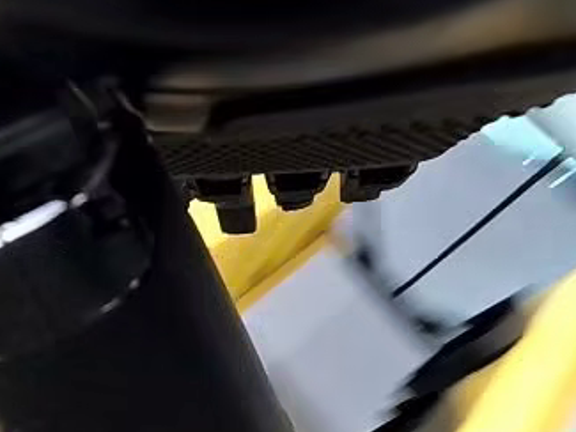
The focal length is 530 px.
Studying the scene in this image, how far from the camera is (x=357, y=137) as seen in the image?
7.6 centimetres

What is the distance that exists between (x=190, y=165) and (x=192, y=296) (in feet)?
0.070

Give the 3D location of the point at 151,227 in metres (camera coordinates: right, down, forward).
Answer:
(-0.016, 0.001, 0.063)

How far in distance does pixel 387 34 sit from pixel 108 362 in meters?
0.048

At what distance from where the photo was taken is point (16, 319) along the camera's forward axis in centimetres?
5.8

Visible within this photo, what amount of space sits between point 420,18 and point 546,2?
1.1cm

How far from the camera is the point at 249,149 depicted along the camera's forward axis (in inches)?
3.01

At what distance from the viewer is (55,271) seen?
0.058 metres

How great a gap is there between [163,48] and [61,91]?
0.041 feet

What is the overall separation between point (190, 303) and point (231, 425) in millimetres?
18

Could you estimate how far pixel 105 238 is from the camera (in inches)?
2.38

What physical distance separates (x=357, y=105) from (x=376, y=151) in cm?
1.3

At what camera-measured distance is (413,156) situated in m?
0.083

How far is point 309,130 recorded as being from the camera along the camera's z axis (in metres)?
0.073

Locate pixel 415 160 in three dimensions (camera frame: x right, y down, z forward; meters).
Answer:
(0.019, -0.008, 0.085)

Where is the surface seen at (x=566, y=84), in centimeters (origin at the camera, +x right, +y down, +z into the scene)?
(3.1, -1.4, 6.7)

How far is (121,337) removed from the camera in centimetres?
6.2

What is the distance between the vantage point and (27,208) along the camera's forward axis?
0.192 feet
